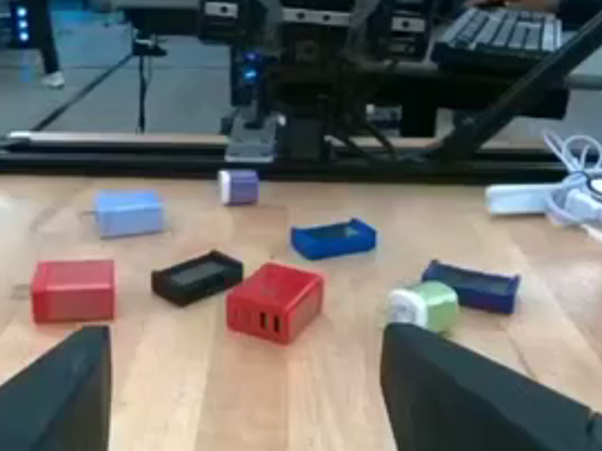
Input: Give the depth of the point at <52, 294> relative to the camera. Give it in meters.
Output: The depth is 0.465m.
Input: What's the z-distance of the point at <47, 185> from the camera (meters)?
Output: I'd say 0.734m.
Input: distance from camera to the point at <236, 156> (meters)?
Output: The depth is 0.776m.
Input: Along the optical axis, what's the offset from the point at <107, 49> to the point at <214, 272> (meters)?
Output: My estimate is -4.946m.
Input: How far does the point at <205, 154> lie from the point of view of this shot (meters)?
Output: About 0.807m from the camera.
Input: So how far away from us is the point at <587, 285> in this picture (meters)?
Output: 0.567m from the camera.
